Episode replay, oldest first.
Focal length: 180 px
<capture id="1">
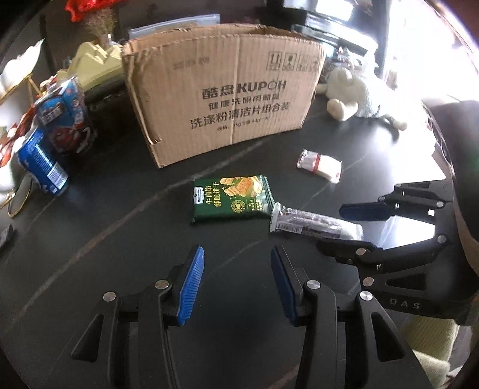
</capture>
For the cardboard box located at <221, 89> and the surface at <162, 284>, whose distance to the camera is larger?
cardboard box located at <221, 89>
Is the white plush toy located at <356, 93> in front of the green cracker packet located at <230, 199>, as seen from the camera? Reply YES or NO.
NO.
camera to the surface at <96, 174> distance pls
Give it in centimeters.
21
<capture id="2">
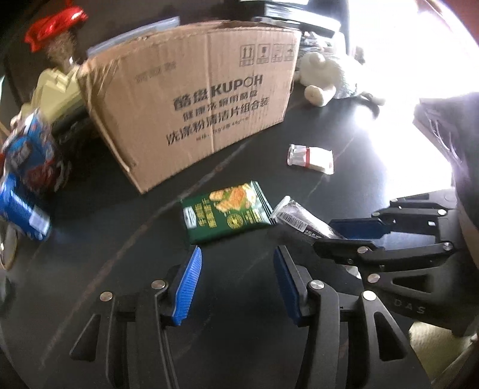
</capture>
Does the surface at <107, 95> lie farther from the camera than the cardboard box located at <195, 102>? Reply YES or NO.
NO.
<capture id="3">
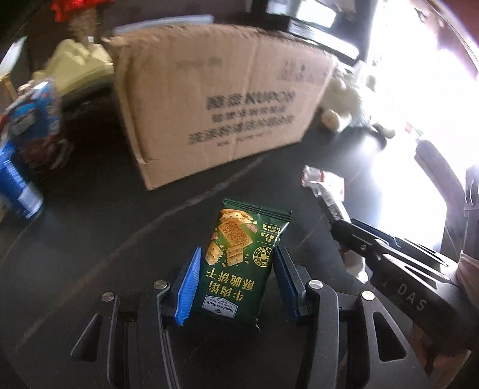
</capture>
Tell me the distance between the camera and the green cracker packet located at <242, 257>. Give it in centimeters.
11
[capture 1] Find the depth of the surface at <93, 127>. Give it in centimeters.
23
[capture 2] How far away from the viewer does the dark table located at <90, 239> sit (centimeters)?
16
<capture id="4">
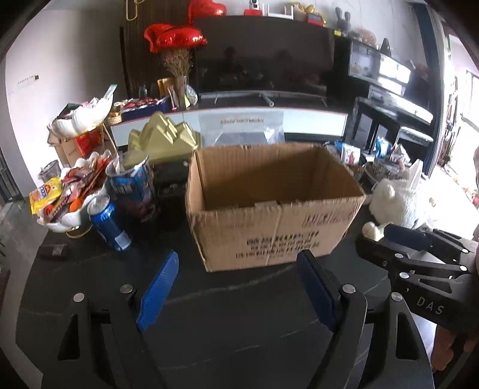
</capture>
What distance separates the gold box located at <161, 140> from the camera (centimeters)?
39
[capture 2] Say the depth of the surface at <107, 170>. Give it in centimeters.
22
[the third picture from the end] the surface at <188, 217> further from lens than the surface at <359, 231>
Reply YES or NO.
YES.
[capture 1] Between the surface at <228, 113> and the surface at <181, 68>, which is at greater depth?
surface at <228, 113>
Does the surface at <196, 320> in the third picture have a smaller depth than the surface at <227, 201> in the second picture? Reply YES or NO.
YES.
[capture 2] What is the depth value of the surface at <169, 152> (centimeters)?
18
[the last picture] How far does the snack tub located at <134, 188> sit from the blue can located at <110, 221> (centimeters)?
8
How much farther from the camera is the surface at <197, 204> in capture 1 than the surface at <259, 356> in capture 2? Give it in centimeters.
7
